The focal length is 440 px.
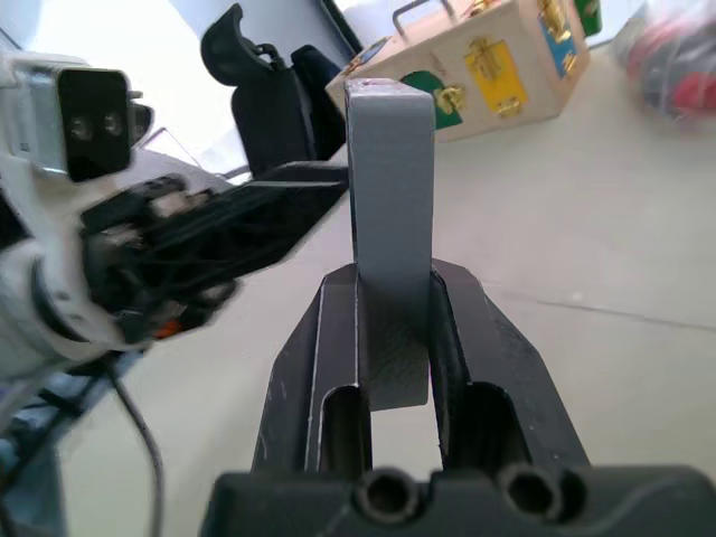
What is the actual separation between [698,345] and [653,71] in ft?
0.852

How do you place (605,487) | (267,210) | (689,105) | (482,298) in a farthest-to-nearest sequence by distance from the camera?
(689,105)
(267,210)
(482,298)
(605,487)

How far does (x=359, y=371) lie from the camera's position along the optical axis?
6.3 cm

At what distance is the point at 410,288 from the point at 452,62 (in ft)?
1.588

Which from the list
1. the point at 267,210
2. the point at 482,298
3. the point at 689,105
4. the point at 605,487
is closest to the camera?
the point at 605,487

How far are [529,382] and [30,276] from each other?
0.657ft

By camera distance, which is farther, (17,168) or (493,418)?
(17,168)

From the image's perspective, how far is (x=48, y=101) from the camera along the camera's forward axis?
0.481 ft

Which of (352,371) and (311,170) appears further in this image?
(311,170)

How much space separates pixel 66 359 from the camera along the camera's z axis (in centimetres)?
19.5

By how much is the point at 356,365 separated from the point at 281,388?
11 mm

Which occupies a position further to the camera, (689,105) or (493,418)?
(689,105)

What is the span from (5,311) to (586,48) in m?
0.623

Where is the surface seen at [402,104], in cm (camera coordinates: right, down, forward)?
(0.8, -3.0, 8.1)

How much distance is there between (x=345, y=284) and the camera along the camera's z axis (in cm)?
8.6

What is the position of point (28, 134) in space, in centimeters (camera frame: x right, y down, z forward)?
(-11.5, -4.5, 14.9)

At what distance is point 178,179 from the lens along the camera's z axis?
174mm

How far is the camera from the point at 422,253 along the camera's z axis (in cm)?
8.7

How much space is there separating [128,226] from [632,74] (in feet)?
1.474

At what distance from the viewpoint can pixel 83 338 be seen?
7.35 inches

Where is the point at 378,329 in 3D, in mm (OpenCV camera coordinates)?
(4, 13, 91)

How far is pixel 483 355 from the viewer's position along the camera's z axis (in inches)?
2.56

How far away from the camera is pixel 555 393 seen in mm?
62
